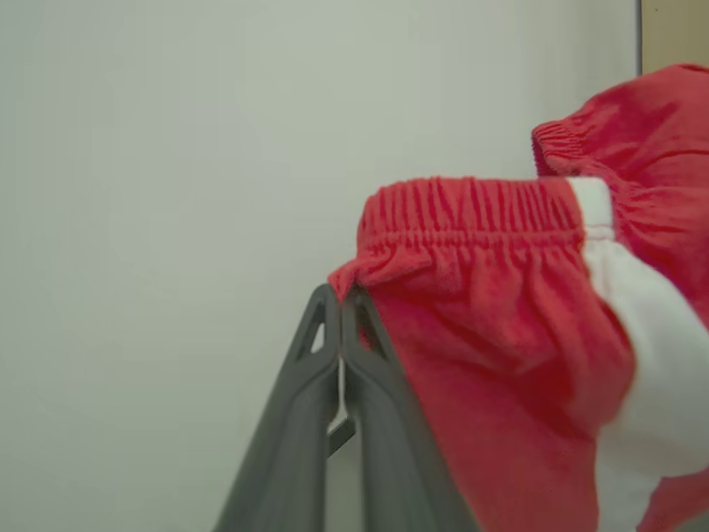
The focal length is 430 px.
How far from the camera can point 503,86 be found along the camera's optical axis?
3.681 ft

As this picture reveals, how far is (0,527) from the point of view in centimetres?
54.1

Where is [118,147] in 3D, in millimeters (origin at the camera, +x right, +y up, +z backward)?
(-326, 164, -575)

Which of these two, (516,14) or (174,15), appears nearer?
(174,15)

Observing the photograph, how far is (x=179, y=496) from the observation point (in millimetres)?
708

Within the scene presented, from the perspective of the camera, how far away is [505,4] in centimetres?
107.6

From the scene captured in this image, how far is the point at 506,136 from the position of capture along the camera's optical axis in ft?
3.82

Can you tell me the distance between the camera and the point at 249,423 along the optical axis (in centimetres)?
77.6

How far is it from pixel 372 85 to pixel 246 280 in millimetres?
455

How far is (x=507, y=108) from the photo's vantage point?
1147mm

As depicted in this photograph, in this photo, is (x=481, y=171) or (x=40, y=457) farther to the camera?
(x=481, y=171)

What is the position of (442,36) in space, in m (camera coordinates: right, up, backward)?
(0.198, 0.514, -0.943)

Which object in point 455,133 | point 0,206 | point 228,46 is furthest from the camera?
point 455,133

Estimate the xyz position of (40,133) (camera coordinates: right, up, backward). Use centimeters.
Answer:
(-39.6, 16.8, -51.7)

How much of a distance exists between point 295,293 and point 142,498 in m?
0.42

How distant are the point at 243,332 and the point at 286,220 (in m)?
0.21

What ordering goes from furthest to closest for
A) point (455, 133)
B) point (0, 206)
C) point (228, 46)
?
point (455, 133), point (228, 46), point (0, 206)

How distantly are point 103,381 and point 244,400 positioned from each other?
0.24m

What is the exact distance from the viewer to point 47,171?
52.7cm

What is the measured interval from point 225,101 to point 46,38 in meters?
0.24

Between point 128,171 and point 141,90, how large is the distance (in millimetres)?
114

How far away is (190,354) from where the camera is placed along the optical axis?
0.69 meters

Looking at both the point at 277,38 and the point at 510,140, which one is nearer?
the point at 277,38
